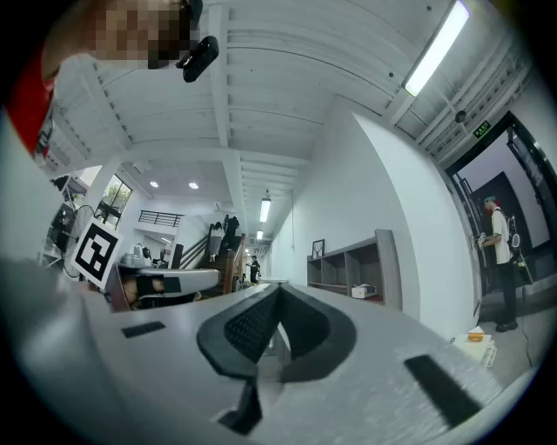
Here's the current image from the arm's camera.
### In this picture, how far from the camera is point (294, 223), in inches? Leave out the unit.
98.6

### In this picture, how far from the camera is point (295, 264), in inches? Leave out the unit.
84.8

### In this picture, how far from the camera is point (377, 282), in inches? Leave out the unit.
23.2

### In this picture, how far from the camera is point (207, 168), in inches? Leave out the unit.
106.9

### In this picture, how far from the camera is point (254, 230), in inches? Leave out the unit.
214.4

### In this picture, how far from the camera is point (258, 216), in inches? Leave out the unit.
167.1

